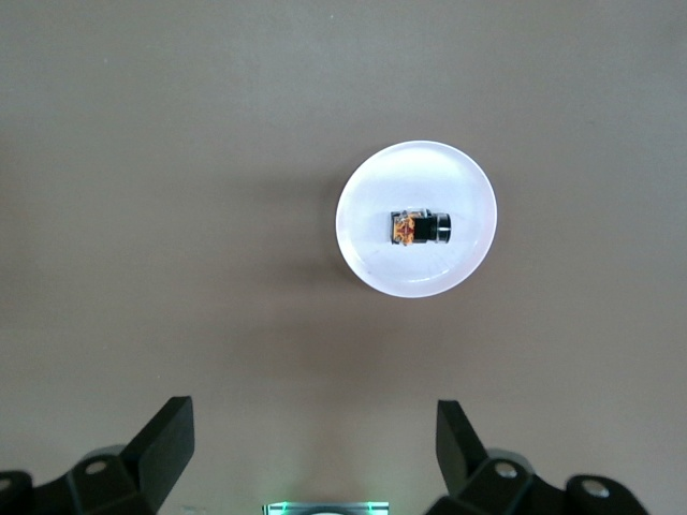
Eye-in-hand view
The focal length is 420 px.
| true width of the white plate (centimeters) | 18.4 |
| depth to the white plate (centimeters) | 47.5 |
